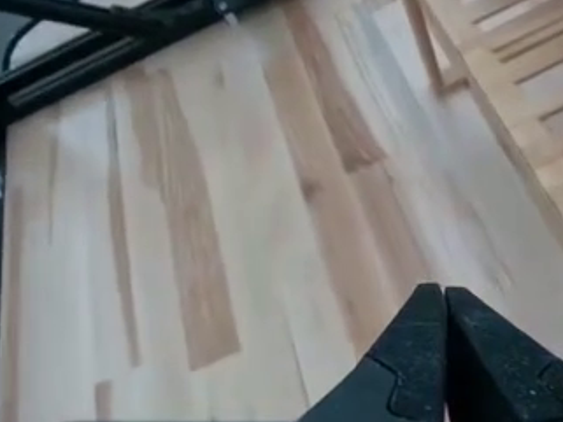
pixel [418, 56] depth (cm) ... 54.4
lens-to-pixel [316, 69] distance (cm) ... 59.3
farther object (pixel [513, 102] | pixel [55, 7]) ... pixel [55, 7]
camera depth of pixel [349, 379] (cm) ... 6.9
